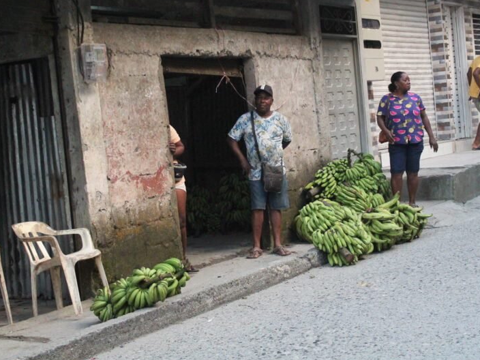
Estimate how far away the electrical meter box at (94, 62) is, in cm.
745.9
